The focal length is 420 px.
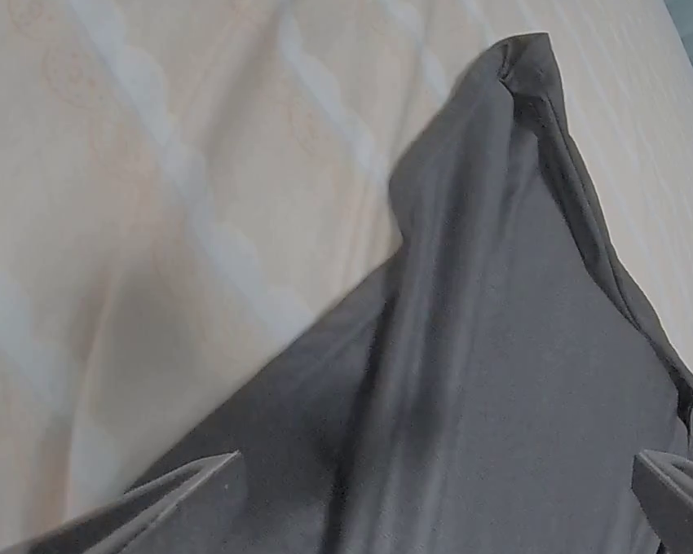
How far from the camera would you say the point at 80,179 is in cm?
11.9

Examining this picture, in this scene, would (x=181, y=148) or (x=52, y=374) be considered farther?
(x=181, y=148)

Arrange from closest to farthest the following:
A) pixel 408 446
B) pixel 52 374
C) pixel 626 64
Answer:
pixel 52 374 → pixel 408 446 → pixel 626 64

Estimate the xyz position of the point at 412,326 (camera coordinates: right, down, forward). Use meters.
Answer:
(0.026, 0.020, 0.167)

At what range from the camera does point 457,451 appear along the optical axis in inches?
7.01

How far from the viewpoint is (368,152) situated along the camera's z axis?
0.178 meters

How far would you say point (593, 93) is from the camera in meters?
0.324

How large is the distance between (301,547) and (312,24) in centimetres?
20.6

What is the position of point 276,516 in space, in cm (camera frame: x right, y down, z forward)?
(-2.5, 7.9, 13.1)

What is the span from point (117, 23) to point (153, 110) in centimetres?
3.6

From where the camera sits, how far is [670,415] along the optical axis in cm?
33.8

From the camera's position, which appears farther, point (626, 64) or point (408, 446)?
point (626, 64)

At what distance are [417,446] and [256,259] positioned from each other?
0.096 m

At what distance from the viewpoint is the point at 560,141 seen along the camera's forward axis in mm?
222

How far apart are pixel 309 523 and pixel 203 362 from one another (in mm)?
66

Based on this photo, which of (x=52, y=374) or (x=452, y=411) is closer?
(x=52, y=374)

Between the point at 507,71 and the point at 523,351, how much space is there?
0.541 ft

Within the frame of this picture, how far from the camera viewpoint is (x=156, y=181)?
0.432 feet

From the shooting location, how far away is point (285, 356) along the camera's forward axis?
0.144 meters

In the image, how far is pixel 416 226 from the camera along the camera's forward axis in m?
0.173

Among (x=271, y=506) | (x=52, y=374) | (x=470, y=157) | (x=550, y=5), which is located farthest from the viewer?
(x=550, y=5)

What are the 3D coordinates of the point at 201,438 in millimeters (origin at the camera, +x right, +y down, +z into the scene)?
(-45, 48, 123)

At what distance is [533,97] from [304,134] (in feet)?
0.481
